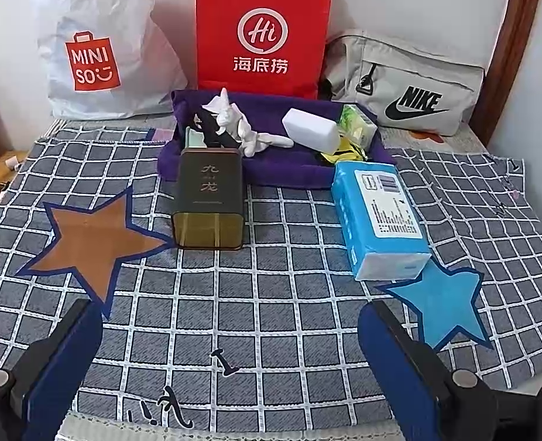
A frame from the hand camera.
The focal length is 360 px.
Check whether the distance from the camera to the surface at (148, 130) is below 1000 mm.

yes

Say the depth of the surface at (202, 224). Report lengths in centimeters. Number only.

38.8

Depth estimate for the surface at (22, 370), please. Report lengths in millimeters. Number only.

64

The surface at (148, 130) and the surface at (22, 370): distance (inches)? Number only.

22.0

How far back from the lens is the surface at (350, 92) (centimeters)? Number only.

64.9

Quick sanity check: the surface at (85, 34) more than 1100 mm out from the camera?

no

